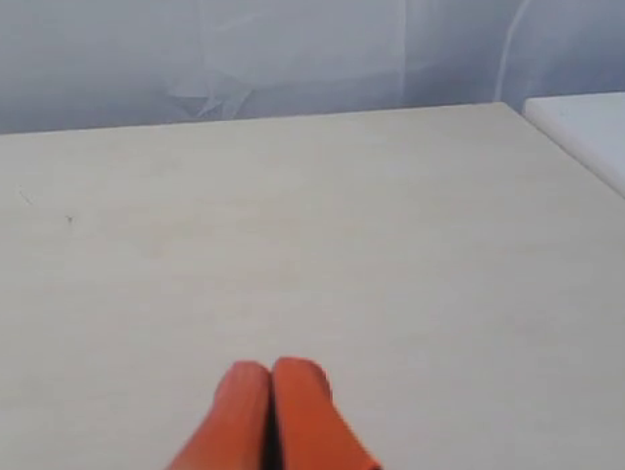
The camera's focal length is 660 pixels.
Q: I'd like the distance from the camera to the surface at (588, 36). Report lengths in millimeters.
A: 739 mm
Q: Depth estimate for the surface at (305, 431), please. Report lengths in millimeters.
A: 90 mm
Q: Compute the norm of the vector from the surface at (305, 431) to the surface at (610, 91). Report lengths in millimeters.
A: 797 mm
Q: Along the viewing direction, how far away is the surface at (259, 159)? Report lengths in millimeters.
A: 592 mm
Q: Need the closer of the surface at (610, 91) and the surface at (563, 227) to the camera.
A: the surface at (563, 227)
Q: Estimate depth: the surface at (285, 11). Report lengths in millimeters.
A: 673 mm
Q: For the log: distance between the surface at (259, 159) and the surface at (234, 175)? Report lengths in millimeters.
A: 37 mm
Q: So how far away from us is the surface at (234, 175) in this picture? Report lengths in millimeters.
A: 567 mm
